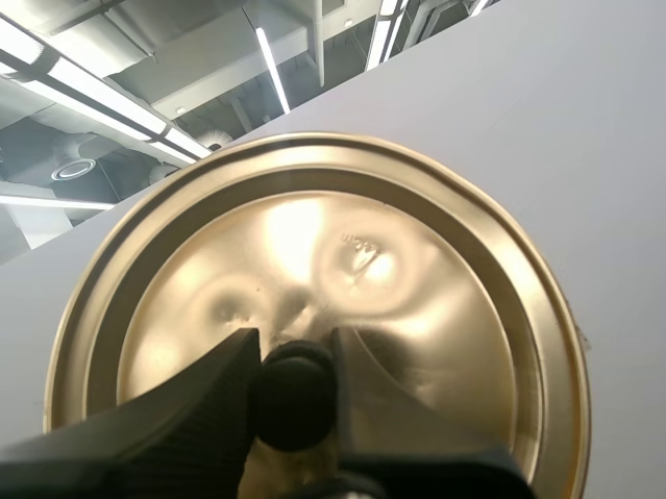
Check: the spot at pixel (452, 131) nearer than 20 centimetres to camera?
No.
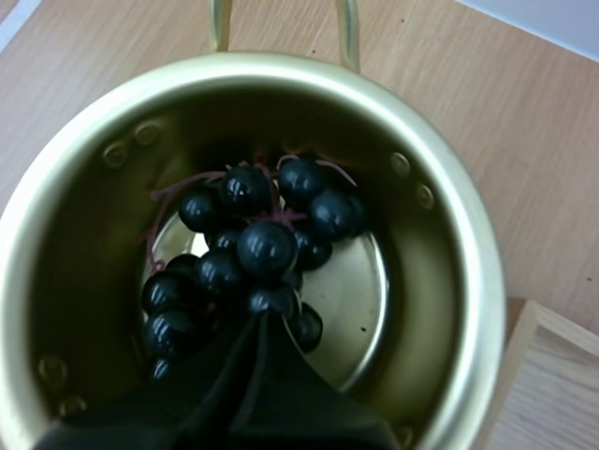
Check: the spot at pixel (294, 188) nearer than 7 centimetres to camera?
No.
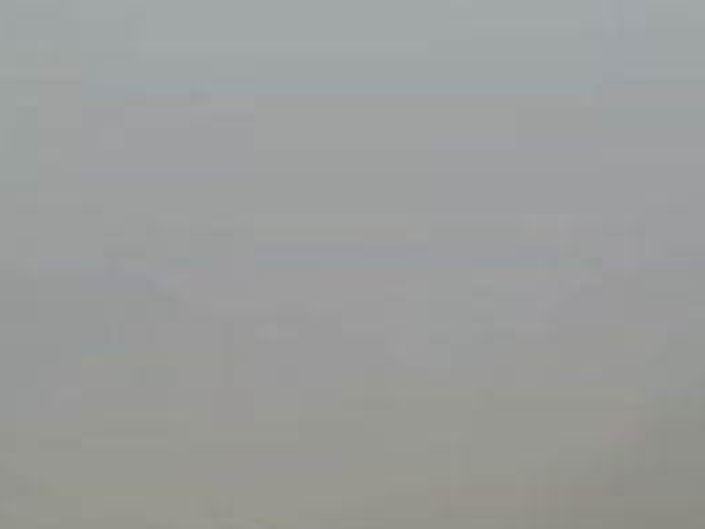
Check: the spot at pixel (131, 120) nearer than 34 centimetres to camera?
No.
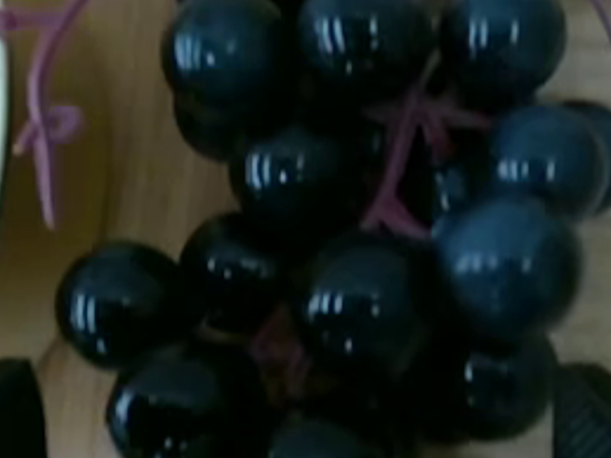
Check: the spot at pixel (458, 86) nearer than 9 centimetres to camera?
No.
